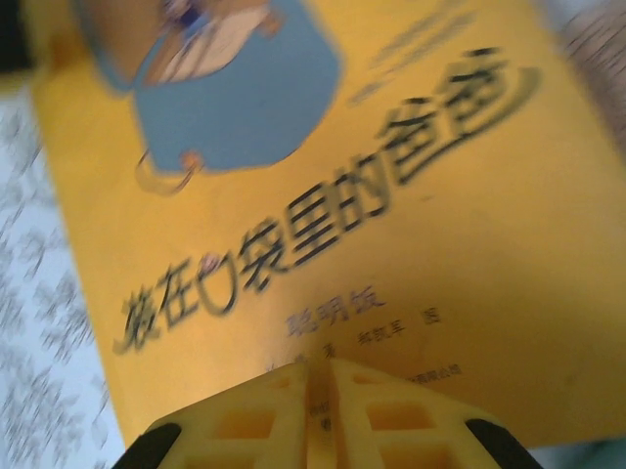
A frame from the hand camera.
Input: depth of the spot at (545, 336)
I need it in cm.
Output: 8.2 centimeters
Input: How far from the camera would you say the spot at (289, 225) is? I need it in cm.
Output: 10.6 centimeters
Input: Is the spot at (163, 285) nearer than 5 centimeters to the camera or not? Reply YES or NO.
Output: NO
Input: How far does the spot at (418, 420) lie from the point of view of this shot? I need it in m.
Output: 0.070 meters
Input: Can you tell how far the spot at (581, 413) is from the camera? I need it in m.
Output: 0.079 meters
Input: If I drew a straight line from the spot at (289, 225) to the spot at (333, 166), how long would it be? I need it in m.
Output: 0.020 meters
